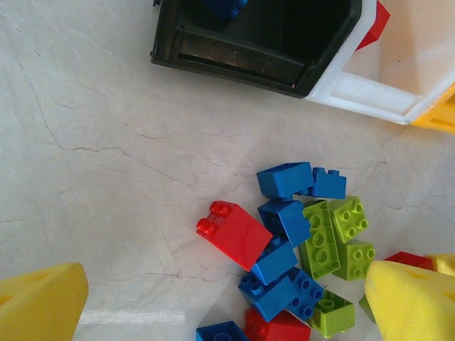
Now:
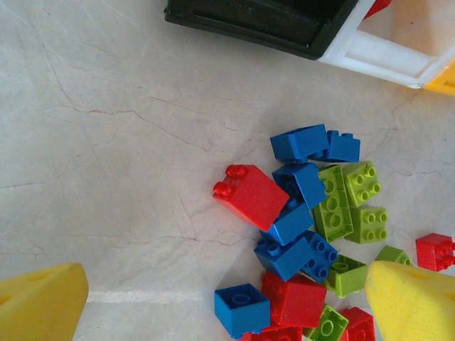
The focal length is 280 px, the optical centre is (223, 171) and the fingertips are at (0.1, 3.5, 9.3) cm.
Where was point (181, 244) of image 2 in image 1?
[163, 281]
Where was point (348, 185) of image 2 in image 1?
[335, 220]
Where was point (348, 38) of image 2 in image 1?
[333, 78]
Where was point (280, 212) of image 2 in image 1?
[263, 251]
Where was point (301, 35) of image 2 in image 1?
[286, 76]
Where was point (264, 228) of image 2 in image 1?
[246, 267]
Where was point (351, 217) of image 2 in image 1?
[338, 253]
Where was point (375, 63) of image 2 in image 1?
[361, 102]
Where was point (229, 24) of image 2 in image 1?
[214, 66]
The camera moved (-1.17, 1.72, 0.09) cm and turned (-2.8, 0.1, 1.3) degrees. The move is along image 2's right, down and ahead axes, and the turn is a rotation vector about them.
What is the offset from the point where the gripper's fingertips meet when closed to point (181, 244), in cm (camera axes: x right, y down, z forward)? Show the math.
Same point in image 1: (163, 281)
Lens distortion: small
Corrected for the turn = (163, 281) rotated by (2.8, -0.1, -1.3) degrees = (166, 267)
Disparity in y = 267 - 244 = 23 px
Pixels from centre = 267 - 171 = 96 px
Depth = (focal length * move down - pixels from centre * move ahead) / disparity = (280 * 1.72 - 96 * 0.09) / 23 = (481.6 - 8.64) / 23 = 472.96 / 23 = 20.6 cm
Right of the camera = (x - centre x) * depth / focal length = (181 - 223) * 20.6 / 280 = -3.1 cm
Down from the camera = (y - centre y) * depth / focal length = (244 - 171) * 20.6 / 280 = 5.4 cm
Offset = (right, down, depth) - fingertips = (-3.1, 5.4, 20.6) - (0.1, 3.5, 9.3) = (-3.2, 1.9, 11.3) cm
Would closing now pinch that exact spot? no
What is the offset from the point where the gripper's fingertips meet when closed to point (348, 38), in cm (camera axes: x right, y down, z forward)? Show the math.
Same point in image 1: (333, 78)
Lens distortion: small, but the point shifts too little to triangulate reliably
Depth ≈ 20.7 cm
Right of the camera ≈ 9.4 cm
Down from the camera ≈ -10.0 cm
Offset = (right, down, depth) - fingertips = (9.4, -10.0, 20.7) - (0.1, 3.5, 9.3) = (9.3, -13.5, 11.4) cm
Would closing now pinch that exact spot? no
